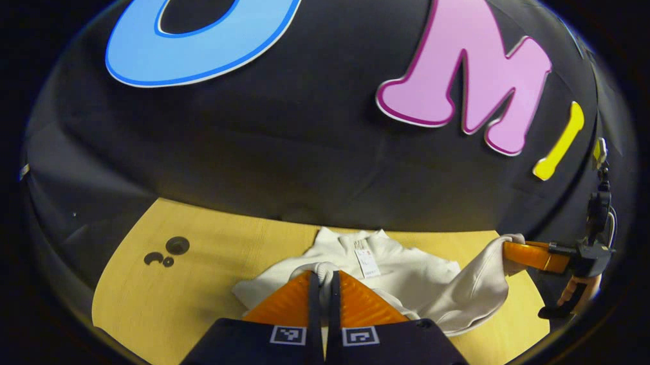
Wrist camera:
Query: Could you estimate how much farther the small white neck label at (x=367, y=263) is from the camera than the point at (x=347, y=324)? Give it in inches.
Result: Roughly 13.6 inches.
Query: Which is closer to the camera if you compare the point at (x=311, y=307) and the point at (x=345, y=33)?
Result: The point at (x=311, y=307).
Query: How much distance separates the camera from the point at (x=242, y=238)? Give it in inches.
Result: Roughly 15.8 inches.
Query: Measure how much further back the point at (x=331, y=275) is relative to the point at (x=314, y=297). Give it in inches.
Result: Roughly 1.1 inches.
Query: Where along the depth axis is the point at (x=313, y=78), counting from the camera? Give it in inches.
Result: Roughly 8.3 inches.
Query: Estimate the real-world distance between the point at (x=345, y=33) and the small white neck label at (x=367, y=263). Give it in inches.
Result: Roughly 18.3 inches.
Query: What is the direct line distance between the point at (x=314, y=297) and the point at (x=311, y=307)? Give it in inches.
Result: Roughly 0.4 inches.
